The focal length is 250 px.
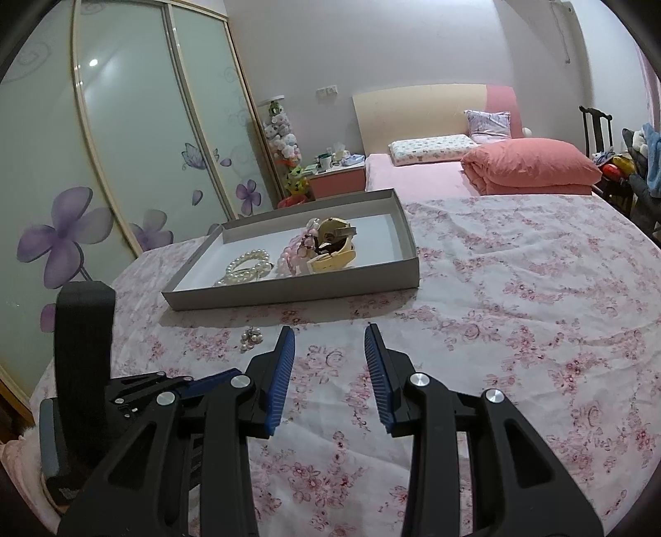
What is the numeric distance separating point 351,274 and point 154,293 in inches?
14.14

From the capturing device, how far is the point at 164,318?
0.987 ft

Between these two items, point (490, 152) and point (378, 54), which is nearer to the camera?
point (490, 152)

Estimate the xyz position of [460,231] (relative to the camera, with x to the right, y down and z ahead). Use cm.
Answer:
(16.8, -4.7, 29.7)

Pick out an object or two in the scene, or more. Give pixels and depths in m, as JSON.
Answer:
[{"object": "grey tray", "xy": [289, 295], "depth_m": 0.257}, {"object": "nightstand", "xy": [337, 177], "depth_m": 1.873}, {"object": "pink flowered cloth", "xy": [517, 309], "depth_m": 0.178}, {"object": "folded pink quilt", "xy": [533, 165], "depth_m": 0.766}]

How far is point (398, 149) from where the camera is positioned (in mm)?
1635

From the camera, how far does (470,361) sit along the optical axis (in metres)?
0.158

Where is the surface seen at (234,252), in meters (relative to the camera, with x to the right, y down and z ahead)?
(-0.163, -0.027, 0.410)

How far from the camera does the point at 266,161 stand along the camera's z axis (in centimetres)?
214.3

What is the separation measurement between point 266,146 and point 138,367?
2.256 m

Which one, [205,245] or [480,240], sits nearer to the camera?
[480,240]

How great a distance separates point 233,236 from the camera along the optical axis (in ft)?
1.479

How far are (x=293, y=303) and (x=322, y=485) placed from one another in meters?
0.182

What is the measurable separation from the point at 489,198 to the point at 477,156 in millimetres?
902

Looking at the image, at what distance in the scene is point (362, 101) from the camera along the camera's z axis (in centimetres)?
174.0

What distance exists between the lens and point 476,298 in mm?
203

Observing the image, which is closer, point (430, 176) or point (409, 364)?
point (409, 364)

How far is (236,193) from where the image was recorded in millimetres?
1684
